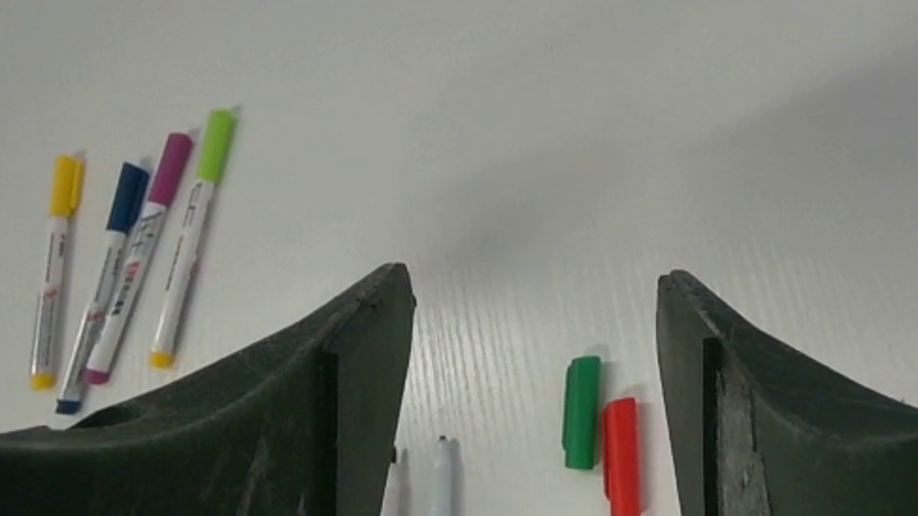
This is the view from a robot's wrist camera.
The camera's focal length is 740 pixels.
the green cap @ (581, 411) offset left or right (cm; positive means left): -1
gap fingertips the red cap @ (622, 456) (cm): 14
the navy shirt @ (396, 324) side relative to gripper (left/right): not found
